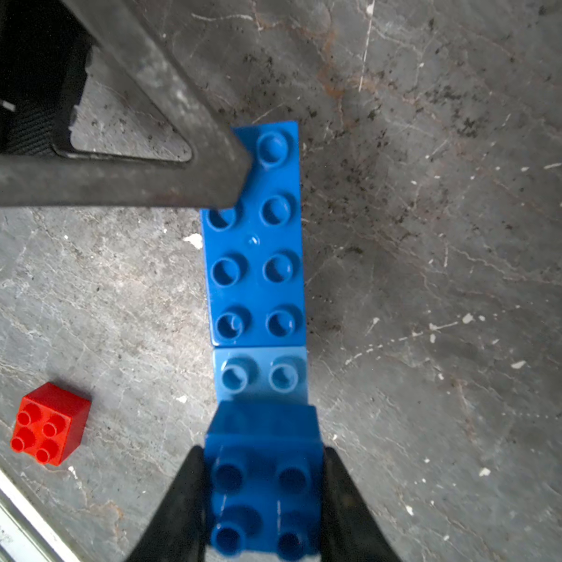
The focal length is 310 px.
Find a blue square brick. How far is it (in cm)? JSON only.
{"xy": [257, 373], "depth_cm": 10.1}
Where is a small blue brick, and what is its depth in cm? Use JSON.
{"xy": [254, 232], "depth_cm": 9.5}
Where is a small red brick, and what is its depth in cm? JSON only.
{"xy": [51, 418], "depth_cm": 18.0}
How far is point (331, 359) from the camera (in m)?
0.182
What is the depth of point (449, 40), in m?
0.156
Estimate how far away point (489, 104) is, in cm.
15.8
